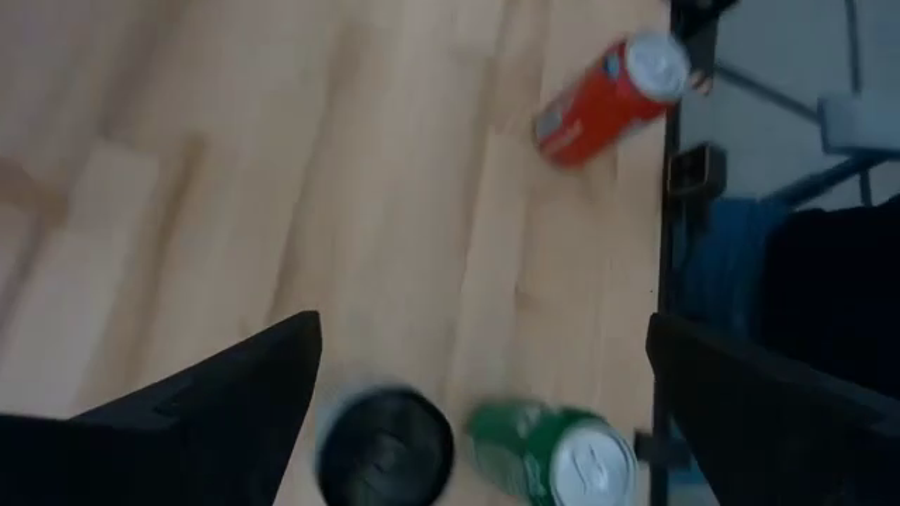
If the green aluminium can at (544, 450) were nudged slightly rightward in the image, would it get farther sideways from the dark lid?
yes

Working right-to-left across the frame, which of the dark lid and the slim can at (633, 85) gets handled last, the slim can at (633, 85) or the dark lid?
the dark lid

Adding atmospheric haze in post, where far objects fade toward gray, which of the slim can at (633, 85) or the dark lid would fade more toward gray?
the slim can

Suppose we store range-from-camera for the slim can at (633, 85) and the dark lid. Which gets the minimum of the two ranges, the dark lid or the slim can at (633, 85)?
the dark lid

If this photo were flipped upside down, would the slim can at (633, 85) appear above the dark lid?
no

